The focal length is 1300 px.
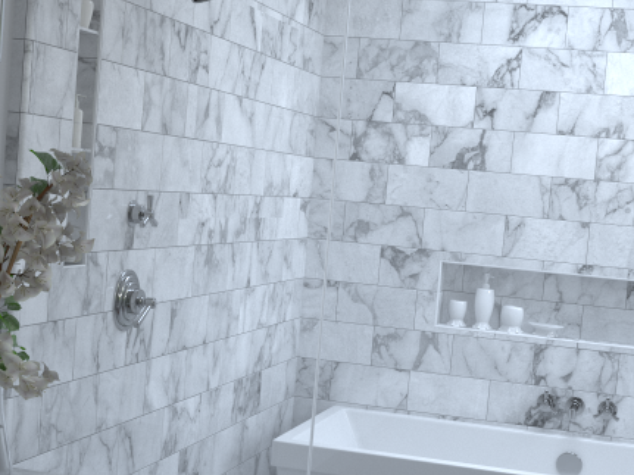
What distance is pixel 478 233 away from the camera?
6955mm

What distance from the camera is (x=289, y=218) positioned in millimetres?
7088

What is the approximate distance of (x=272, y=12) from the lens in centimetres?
735

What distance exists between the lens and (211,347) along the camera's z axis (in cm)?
624

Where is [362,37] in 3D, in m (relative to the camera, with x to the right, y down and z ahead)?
(0.27, -1.17, 7.71)

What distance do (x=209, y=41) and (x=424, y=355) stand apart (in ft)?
6.49

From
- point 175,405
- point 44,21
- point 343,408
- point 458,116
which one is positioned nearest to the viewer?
point 175,405

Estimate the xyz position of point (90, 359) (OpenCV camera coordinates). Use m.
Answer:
(-0.99, 0.53, 5.69)

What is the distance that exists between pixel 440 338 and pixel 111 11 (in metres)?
2.35

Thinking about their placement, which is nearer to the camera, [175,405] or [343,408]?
[175,405]

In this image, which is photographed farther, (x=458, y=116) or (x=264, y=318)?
(x=458, y=116)

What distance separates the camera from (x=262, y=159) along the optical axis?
6.95m

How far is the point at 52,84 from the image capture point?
6.21 meters

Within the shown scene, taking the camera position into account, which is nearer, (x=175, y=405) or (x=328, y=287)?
(x=175, y=405)

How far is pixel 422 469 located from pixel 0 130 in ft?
10.9

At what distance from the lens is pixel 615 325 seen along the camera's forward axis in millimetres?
6693

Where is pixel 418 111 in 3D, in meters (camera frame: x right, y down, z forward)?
(0.57, -0.71, 7.38)

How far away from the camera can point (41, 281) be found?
2.60 m

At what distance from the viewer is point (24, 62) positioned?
2929 millimetres

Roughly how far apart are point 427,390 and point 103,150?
2034 millimetres

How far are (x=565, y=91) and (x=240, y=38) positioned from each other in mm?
1812

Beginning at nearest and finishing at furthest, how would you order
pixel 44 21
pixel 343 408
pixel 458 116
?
pixel 44 21 → pixel 343 408 → pixel 458 116

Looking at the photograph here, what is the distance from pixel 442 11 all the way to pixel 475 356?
85.1 inches
